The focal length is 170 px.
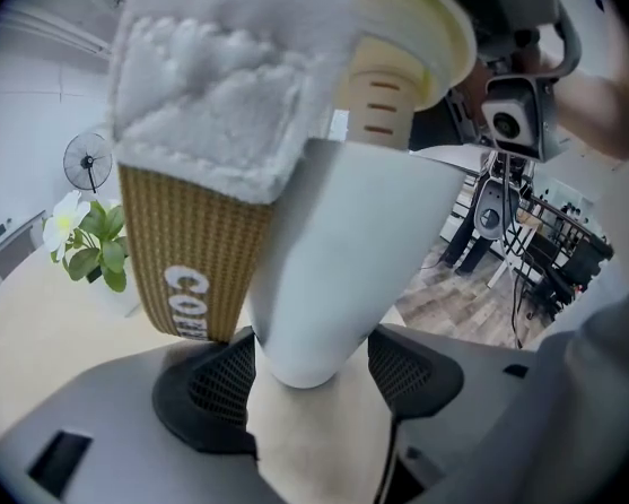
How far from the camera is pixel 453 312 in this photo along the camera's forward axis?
3.826 feet

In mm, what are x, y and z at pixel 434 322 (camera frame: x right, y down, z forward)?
(903, 539, 1094)

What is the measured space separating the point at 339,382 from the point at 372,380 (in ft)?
0.100

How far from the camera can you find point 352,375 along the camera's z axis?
0.136m

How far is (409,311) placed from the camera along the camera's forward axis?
1180mm

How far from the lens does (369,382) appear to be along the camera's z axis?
0.131m

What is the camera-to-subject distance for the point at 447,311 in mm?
1177

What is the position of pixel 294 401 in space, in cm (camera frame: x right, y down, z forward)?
(-1.6, 12.3, 11.5)

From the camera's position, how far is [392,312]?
0.195 m

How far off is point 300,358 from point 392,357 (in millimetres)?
43

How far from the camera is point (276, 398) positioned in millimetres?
115

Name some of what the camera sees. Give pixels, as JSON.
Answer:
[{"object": "white bottle", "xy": [337, 241]}]

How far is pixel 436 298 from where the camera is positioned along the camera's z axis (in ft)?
4.211

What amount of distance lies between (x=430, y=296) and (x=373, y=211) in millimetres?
1664
